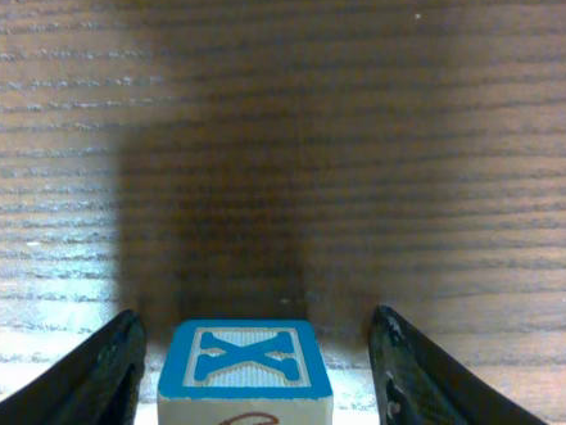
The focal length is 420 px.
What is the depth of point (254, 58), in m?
0.090
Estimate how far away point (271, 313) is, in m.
0.098
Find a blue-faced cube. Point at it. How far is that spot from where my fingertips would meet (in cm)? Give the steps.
Where the fingertips would meet: at (248, 345), depth ≈ 9.5 cm
Blue-faced cube: at (243, 378), depth ≈ 7.4 cm
Forward = object depth - fingertip depth = 7.4 - 9.5 = -2.1 cm
Right of the fingertips ≈ -0.1 cm
Down from the fingertips ≈ -0.2 cm
Distance = √(forward² + right² + down²) = √((-2.1)² + (-0.1)² + (-0.2)²) = 2.1 cm
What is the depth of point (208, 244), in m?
0.095
